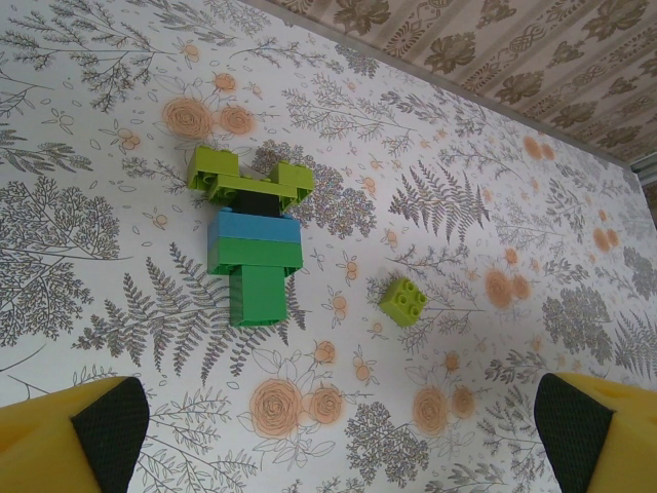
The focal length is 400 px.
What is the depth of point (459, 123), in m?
0.522
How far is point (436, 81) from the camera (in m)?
0.547
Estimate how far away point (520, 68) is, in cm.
55.8
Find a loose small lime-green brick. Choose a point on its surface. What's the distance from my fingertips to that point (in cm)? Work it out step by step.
Where the fingertips would meet: at (339, 393), depth: about 9.4 cm
Loose small lime-green brick: at (403, 301), depth: about 35.5 cm
Forward = object depth - fingertip depth = 35.5 - 9.4 = 26.1 cm
Right of the fingertips: about 6.2 cm
Down from the fingertips: about 1.4 cm
Distance = sqrt(forward^2 + right^2 + down^2) = sqrt(26.1^2 + 6.2^2 + 1.4^2) = 26.9 cm
